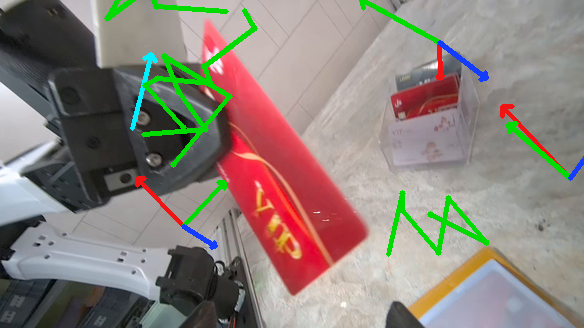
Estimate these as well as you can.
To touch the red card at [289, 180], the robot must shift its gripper 0.00 meters to the left, 0.05 meters up and 0.01 meters forward.
